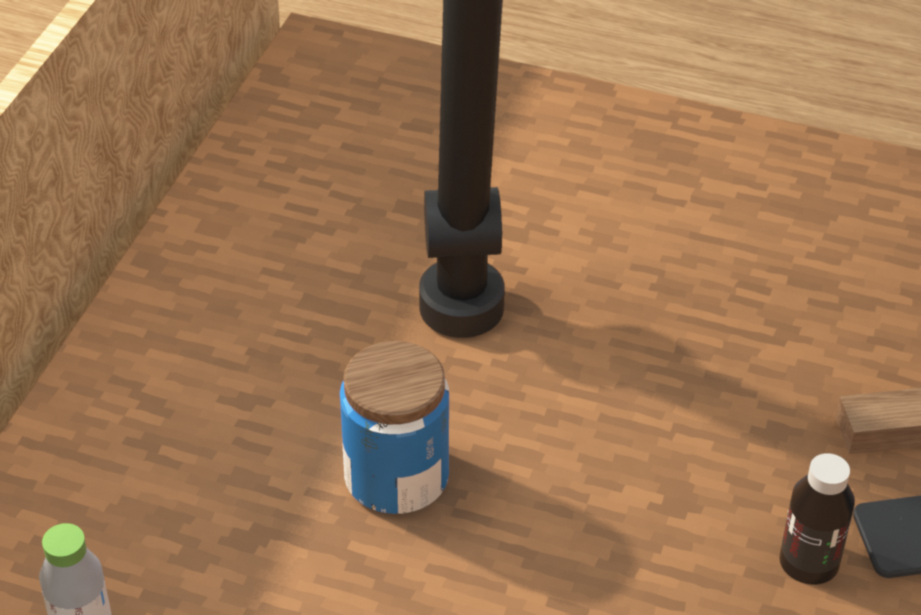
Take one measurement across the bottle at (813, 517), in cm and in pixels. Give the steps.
Actual span ≈ 4.8 cm
Endpoints: (787, 512), (849, 525)
Span in the image = √((849 − 787)² + (525 − 512)²) = 63 px
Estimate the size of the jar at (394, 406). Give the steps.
Actual span ≈ 14.2 cm
Endpoints: (394, 341), (394, 513)
Span in the image = 513 − 341 = 172 px
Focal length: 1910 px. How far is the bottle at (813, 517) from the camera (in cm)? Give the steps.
Depth = focal length × actual span / span in the image = 1910 × 4.8 / 63 = 145.5 cm
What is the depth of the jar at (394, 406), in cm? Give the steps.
Depth = focal length × actual span / span in the image = 1910 × 14.2 / 172 = 157.7 cm
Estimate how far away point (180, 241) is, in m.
1.794
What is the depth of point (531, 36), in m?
3.357
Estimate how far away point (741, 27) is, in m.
3.382
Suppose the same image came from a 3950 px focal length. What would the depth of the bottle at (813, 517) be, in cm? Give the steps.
Depth = focal length × actual span / span in the image = 3950 × 4.8 / 63 = 301.0 cm
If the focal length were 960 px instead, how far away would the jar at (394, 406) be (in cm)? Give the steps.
Depth = focal length × actual span / span in the image = 960 × 14.2 / 172 = 79.3 cm
